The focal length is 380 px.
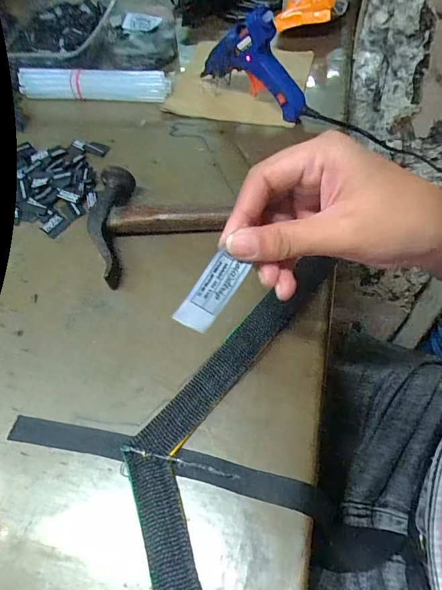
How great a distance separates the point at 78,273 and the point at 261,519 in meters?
0.241

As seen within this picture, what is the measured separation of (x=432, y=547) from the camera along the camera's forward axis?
24.7 centimetres

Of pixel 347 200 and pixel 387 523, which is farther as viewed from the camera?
pixel 387 523

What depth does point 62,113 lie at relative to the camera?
480 mm

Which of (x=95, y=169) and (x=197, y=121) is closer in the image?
(x=95, y=169)

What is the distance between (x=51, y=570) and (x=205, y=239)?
26.1 centimetres

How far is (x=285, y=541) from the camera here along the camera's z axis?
0.222 meters

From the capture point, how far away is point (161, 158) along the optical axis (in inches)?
16.49

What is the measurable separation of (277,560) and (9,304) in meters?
0.276

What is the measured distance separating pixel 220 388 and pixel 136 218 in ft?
0.554

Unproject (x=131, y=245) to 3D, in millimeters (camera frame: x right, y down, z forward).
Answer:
(-83, -46, 352)

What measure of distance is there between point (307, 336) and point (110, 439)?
0.158 metres

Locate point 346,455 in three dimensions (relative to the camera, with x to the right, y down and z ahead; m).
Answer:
(0.119, 0.151, 0.360)

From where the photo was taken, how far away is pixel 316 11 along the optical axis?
19.98 inches

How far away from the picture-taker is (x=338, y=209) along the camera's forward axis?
18.8 cm

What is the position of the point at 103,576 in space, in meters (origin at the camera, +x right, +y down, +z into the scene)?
(-0.068, 0.162, 0.220)

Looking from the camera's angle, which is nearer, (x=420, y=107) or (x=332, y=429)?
(x=332, y=429)

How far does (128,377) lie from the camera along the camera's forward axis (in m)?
0.283

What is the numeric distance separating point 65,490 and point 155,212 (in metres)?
0.226

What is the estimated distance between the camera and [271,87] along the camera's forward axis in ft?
1.356

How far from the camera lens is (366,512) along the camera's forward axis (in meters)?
0.330

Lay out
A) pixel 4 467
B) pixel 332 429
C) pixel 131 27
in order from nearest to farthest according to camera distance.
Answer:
pixel 4 467 < pixel 332 429 < pixel 131 27

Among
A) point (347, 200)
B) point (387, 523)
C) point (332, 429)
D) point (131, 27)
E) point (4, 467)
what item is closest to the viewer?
point (347, 200)
